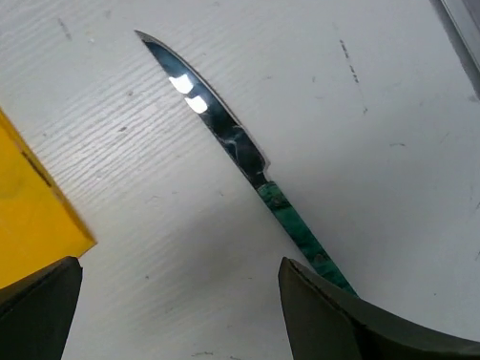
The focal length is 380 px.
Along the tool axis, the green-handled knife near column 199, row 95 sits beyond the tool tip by 12.6 cm.
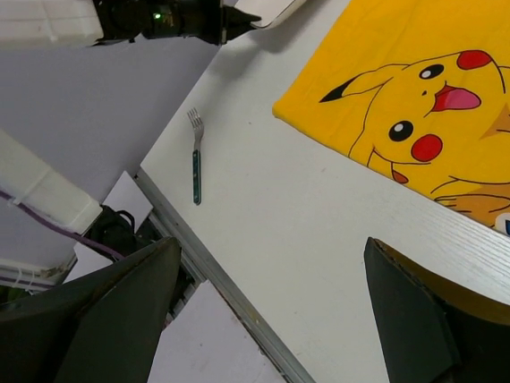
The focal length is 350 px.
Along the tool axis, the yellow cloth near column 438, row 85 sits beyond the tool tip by 30.3 cm.
